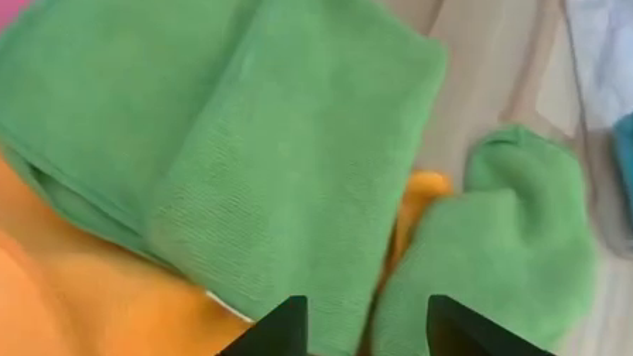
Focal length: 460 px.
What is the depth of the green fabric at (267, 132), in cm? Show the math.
True size: about 18.3 cm
Edge pixels: (35, 5), (398, 204)
Size in the image = sqrt((398 - 35)^2 + (204 - 5)^2) = 414 px
Distance from the camera = focal length * true size / size in the image = 460 * 18.3 / 414 = 20.3 cm
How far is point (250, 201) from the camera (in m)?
0.20
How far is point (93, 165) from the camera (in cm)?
18.6
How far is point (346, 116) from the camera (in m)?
0.24
